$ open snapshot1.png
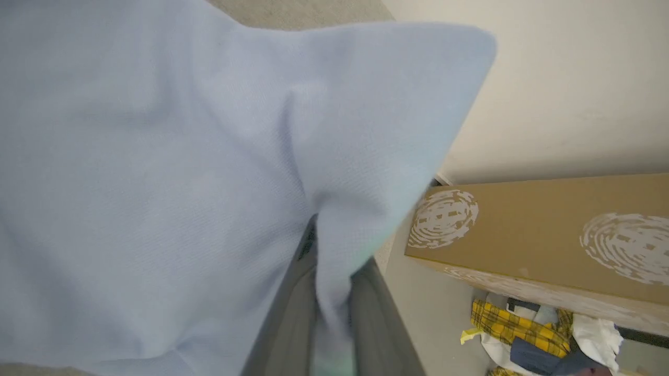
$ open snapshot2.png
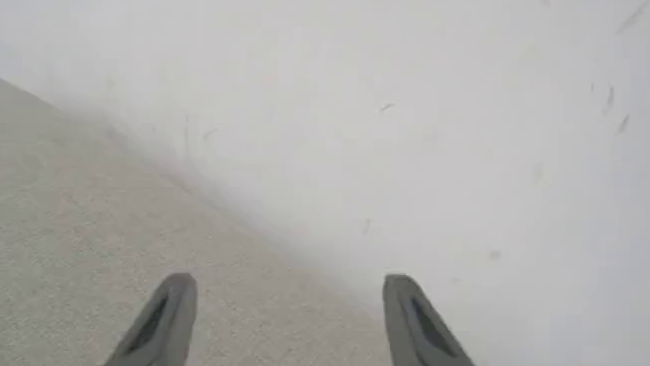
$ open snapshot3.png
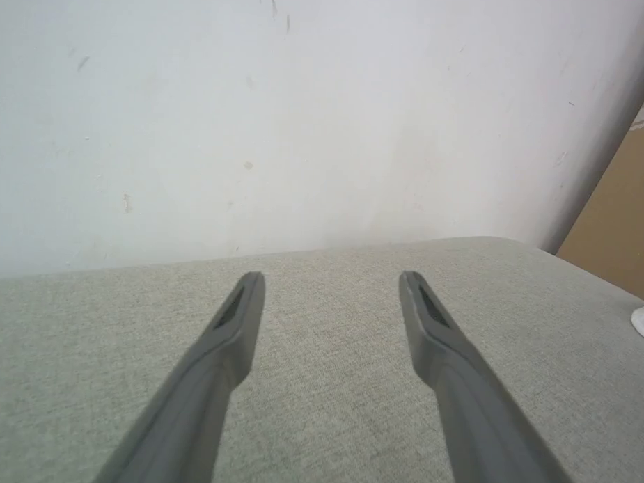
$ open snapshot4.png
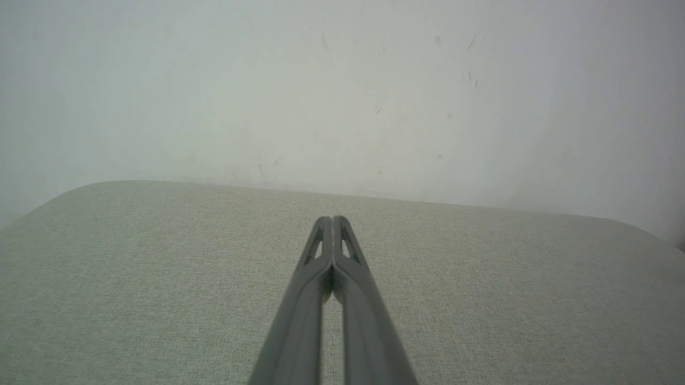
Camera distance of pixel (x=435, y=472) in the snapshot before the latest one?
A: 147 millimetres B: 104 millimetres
A
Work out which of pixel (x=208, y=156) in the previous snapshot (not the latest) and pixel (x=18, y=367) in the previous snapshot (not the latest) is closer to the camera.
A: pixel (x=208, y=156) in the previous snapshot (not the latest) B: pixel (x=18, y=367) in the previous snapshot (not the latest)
B
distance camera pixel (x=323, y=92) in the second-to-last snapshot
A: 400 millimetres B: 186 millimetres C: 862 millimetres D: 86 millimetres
A
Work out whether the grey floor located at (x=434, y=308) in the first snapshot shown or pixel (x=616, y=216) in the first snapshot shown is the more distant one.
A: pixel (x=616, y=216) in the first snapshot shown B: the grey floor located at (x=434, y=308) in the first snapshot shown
B
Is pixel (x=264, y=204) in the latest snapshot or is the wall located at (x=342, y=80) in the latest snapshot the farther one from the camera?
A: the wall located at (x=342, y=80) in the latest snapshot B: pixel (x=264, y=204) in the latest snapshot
A
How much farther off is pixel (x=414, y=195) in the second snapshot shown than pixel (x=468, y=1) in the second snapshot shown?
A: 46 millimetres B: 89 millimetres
B
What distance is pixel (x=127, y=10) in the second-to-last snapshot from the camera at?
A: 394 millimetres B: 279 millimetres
B
